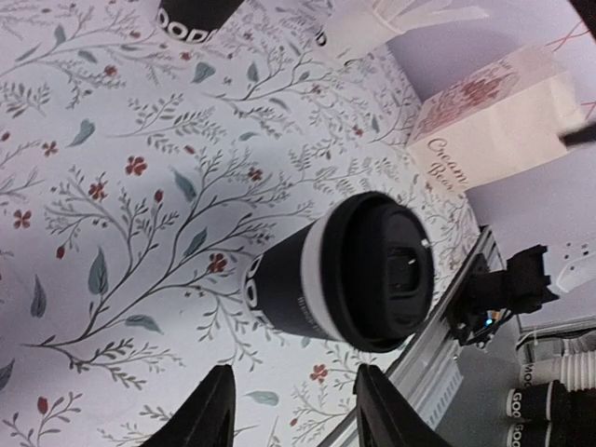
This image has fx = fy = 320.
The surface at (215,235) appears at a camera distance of 23.9 centimeters.
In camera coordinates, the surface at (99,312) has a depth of 17.2 centimeters.
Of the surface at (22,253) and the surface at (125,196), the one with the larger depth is the surface at (125,196).
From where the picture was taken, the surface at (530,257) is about 36.3 centimeters away.
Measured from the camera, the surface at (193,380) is 19.4 centimeters away.
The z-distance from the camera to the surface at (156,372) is 18.2 centimeters.
